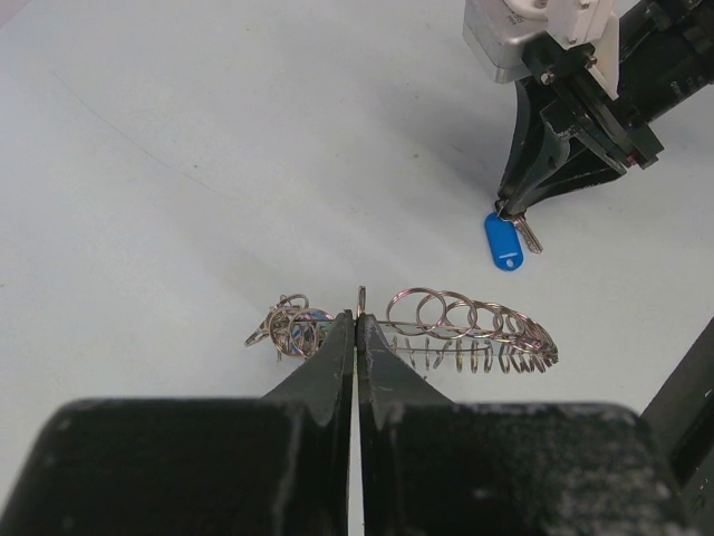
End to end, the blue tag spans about 1.9 in.
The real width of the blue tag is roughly 0.8 in.
